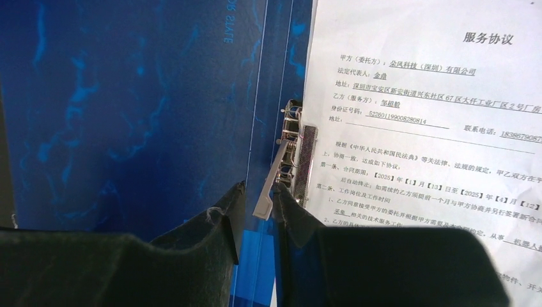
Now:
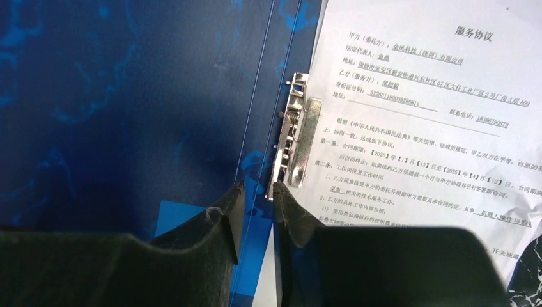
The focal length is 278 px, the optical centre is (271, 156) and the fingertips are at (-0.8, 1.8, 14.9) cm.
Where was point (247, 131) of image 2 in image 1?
[250, 160]
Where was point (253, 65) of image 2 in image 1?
[250, 97]
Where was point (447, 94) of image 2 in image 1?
[460, 109]
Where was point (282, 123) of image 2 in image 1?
[279, 149]
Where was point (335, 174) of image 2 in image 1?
[338, 197]
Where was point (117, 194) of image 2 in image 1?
[155, 217]
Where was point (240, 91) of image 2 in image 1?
[242, 122]
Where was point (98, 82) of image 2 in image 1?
[138, 129]
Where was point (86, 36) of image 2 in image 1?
[128, 91]
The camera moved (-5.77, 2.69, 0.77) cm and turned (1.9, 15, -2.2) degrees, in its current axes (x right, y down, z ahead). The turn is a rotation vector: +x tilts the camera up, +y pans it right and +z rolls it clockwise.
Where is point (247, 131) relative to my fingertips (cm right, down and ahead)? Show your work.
Match in image 1: (250, 160)
Lens distortion: small
Corrected for the turn = (250, 160) rotated by (-1.9, -15, 2.2) degrees = (173, 167)
Disparity in x = 173 - 247 = -74 px
Pixels from centre = 173 - 271 = -98 px
Depth = (focal length * move right - pixels from centre * move ahead) / disparity = (278 * (-5.77) - (-98) * 0.77) / (-74) = (-1604.06 - (-75.46)) / (-74) = -1528.6 / (-74) = 20.7 cm
Right of the camera = (x - centre x) * depth / focal length = (247 - 271) * 20.7 / 278 = -1.8 cm
Down from the camera = (y - centre y) * depth / focal length = (131 - 156) * 20.7 / 278 = -1.9 cm
Offset = (right, down, depth) - fingertips = (-1.8, -1.9, 20.7) - (-0.8, 1.8, 14.9) = (-1.0, -3.7, 5.8) cm
Between the fingers? no
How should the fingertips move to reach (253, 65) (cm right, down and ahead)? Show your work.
Match in image 1: (250, 97)
Lens distortion: small
Corrected for the turn = (250, 97) rotated by (-1.9, -15, 2.2) degrees = (176, 101)
Disparity in x = 176 - 253 = -77 px
Pixels from centre = 176 - 271 = -95 px
Depth = (focal length * move right - pixels from centre * move ahead) / disparity = (278 * (-5.77) - (-95) * 0.77) / (-77) = (-1604.06 - (-73.15)) / (-77) = -1530.91 / (-77) = 19.9 cm
Right of the camera = (x - centre x) * depth / focal length = (253 - 271) * 19.9 / 278 = -1.3 cm
Down from the camera = (y - centre y) * depth / focal length = (65 - 156) * 19.9 / 278 = -6.5 cm
Offset = (right, down, depth) - fingertips = (-1.3, -6.5, 19.9) - (-0.8, 1.8, 14.9) = (-0.5, -8.3, 5.0) cm
Between the fingers? no
